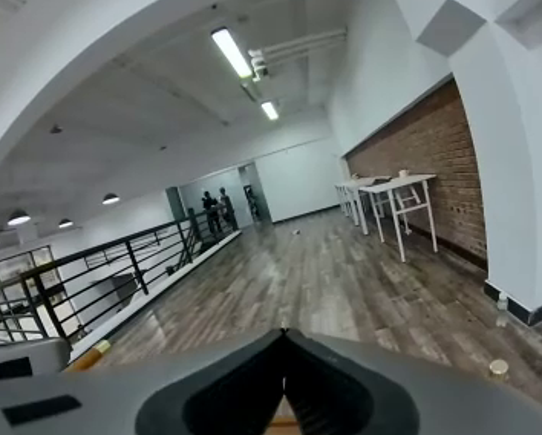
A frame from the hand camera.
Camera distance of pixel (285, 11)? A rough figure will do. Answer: 233 centimeters
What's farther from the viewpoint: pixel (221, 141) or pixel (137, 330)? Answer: Pixel (221, 141)
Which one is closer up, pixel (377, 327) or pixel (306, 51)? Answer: Pixel (377, 327)
